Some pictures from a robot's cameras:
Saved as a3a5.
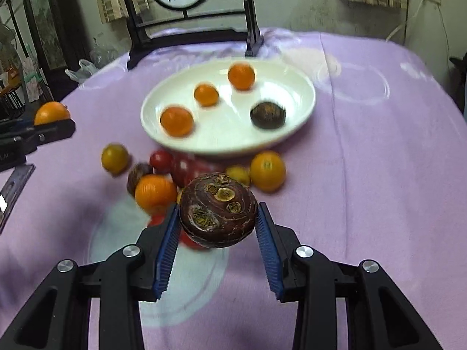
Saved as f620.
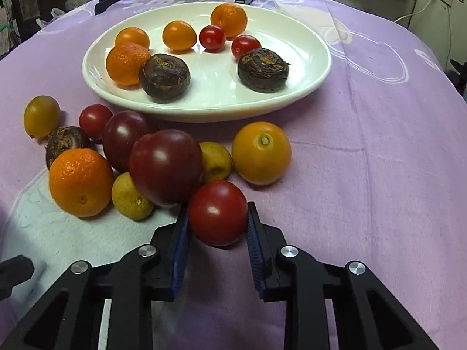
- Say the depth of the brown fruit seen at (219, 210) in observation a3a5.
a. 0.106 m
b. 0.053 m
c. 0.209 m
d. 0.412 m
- a. 0.106 m
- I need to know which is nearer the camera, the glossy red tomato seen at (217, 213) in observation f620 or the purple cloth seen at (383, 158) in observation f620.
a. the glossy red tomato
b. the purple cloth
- a. the glossy red tomato
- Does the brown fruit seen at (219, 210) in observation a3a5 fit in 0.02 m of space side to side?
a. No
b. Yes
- a. No
